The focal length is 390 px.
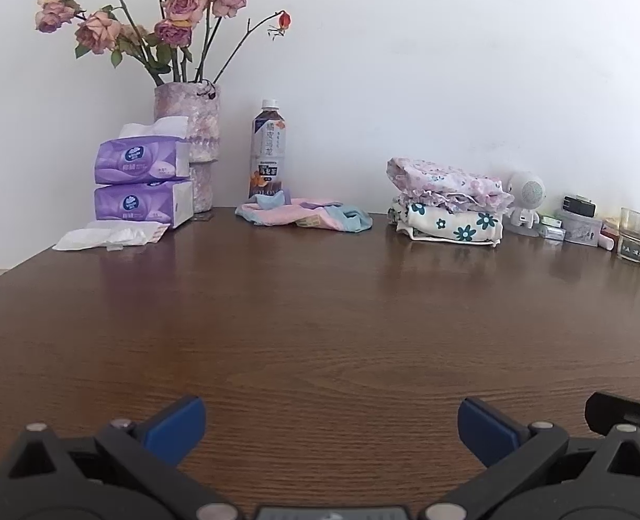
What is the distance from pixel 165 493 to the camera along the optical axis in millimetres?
59

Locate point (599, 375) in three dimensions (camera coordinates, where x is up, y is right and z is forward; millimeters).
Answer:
(-81, 214, 229)

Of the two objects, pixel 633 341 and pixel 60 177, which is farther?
pixel 60 177

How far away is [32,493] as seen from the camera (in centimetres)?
4.9

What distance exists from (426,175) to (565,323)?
31.1 cm

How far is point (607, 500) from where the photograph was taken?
0.047m

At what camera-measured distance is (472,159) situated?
2.483 ft

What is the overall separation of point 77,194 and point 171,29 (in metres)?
0.467

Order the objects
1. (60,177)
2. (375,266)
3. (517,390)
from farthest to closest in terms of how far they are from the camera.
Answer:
(60,177), (375,266), (517,390)

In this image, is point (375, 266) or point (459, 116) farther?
point (459, 116)

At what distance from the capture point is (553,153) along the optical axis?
747 mm

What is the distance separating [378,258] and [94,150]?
67.8 centimetres

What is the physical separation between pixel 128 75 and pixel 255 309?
68.7 cm

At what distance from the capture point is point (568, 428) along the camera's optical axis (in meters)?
0.175

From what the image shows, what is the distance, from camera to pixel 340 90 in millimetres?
718

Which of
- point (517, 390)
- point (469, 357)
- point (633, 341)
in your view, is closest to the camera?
point (517, 390)

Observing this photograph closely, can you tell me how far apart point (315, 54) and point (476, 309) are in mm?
600

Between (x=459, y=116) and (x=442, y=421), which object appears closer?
(x=442, y=421)

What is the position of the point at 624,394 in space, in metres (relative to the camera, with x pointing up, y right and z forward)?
(-0.090, 0.221, 0.204)

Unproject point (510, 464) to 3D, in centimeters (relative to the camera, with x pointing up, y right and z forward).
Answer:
(-4.3, 4.1, 6.8)

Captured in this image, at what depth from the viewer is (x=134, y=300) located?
31.3 centimetres

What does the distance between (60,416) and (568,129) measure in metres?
0.991

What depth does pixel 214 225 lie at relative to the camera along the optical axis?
1.944 feet
